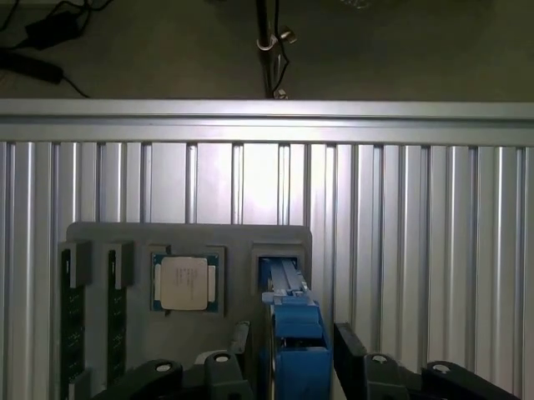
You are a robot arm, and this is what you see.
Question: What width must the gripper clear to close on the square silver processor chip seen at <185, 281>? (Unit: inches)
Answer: 1.5 inches

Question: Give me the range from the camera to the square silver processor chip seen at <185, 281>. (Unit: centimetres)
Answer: 26.0 centimetres

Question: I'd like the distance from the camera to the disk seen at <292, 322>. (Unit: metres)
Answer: 0.118 metres

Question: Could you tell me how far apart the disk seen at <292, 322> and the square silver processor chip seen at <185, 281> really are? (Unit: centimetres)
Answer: 16.1 centimetres

